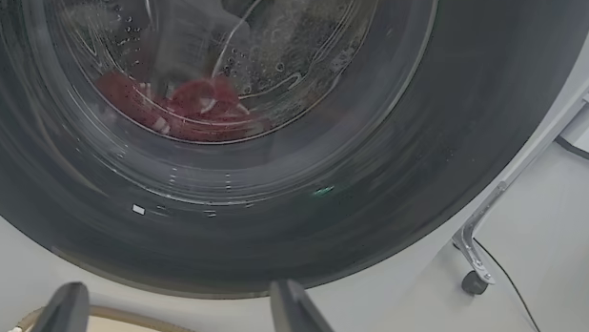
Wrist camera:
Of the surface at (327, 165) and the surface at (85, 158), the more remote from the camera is the surface at (327, 165).
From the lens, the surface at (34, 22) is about 30.4 cm away.
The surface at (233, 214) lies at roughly 39.3 cm from the camera.
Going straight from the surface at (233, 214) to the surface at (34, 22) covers 20.9 cm.
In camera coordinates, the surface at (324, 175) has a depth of 40.4 cm.
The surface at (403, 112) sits 38.6 cm from the camera.
